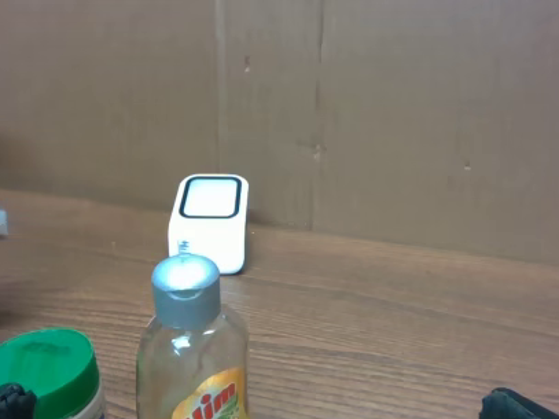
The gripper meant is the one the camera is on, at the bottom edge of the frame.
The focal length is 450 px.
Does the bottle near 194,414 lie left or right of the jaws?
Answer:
left
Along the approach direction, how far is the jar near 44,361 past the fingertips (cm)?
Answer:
about 13.8 cm
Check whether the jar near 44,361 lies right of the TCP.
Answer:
no
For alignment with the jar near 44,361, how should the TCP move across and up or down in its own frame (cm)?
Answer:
left 13.4 cm / down 10.1 cm
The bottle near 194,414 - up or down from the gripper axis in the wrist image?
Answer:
down
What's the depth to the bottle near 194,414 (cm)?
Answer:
about 21.9 cm
